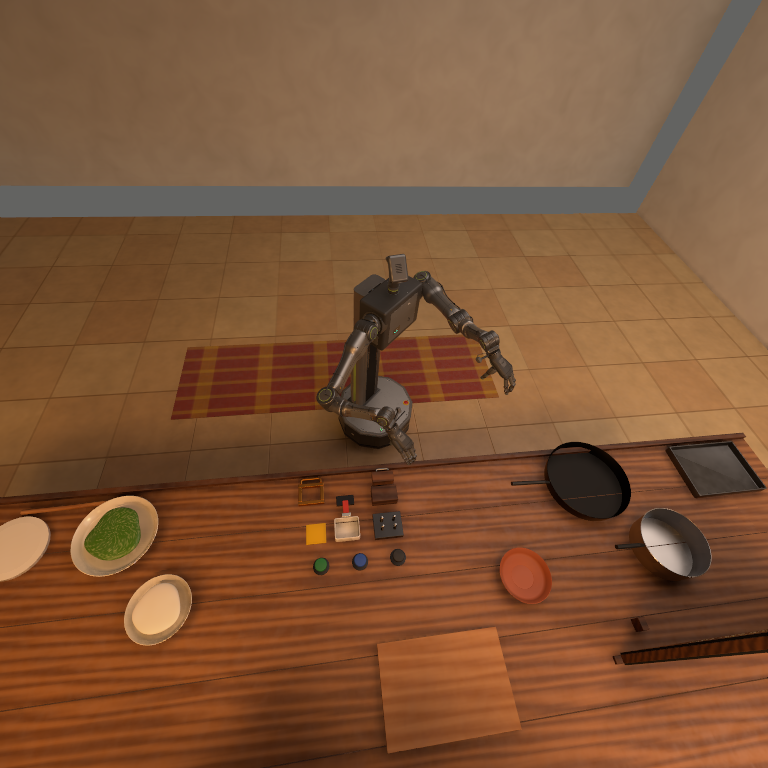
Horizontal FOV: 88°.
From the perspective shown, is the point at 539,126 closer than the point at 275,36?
No

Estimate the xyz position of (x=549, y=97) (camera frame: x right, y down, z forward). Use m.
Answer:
(2.165, -3.748, 5.183)

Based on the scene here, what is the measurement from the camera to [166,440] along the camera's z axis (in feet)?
10.20

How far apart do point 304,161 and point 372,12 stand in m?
1.78

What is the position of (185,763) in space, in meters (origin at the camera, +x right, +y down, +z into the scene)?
(-0.707, 1.352, 1.412)

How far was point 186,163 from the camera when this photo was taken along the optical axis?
5262 mm

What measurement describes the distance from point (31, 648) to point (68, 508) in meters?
0.57

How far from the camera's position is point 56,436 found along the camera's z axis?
10.076ft

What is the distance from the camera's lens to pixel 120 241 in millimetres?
4627

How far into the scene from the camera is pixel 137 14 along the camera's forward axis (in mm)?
4100

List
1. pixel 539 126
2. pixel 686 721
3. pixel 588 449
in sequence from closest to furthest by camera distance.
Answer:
pixel 686 721 < pixel 588 449 < pixel 539 126

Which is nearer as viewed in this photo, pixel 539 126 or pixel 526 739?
pixel 526 739

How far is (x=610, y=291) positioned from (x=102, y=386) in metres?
5.32

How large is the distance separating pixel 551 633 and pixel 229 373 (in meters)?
3.02

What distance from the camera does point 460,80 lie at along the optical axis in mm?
4911

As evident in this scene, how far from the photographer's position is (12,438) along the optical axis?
119.60 inches

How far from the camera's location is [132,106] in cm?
470.4

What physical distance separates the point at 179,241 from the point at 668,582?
5.40 metres

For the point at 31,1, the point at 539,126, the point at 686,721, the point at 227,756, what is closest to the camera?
the point at 227,756

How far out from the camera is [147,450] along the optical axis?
304.8 centimetres

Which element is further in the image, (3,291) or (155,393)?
(3,291)

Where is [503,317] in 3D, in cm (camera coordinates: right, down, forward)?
(127.9, -71.2, 424.2)

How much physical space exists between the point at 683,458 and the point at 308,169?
17.907 ft
